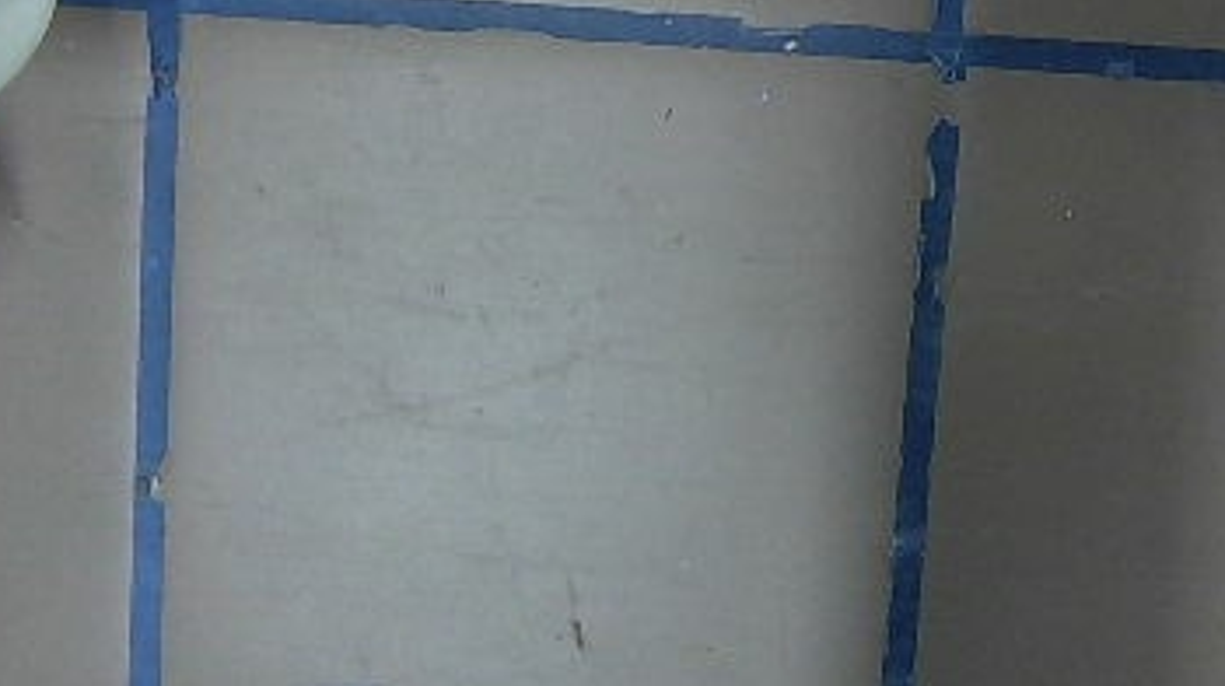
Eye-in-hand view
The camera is 19.5 inches above the table.
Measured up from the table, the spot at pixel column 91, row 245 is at 0.0 inches.
